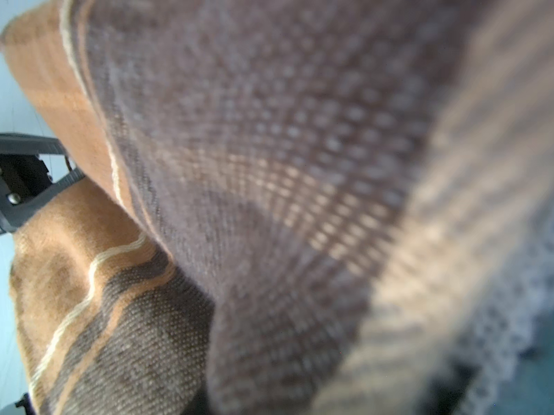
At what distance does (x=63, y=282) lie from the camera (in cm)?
13.7

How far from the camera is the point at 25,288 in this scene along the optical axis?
0.494 ft

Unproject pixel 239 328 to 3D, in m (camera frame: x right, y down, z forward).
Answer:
(-0.010, 0.030, 0.062)

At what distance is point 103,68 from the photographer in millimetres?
63

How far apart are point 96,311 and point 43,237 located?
81 mm

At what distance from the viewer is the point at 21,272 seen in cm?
15.9

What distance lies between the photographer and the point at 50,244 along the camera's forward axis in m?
0.152

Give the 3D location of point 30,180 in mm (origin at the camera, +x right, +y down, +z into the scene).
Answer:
(-174, -18, 160)

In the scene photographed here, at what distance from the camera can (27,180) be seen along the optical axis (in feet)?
0.520

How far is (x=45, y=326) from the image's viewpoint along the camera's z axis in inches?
5.08

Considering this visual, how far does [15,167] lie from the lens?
6.22 inches

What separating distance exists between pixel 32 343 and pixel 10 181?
100 mm

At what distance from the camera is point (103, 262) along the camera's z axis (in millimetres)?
128

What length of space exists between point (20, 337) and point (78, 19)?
0.175m

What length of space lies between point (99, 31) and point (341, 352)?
0.095m

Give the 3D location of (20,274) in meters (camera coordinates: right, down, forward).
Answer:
(-0.180, 0.044, 0.159)
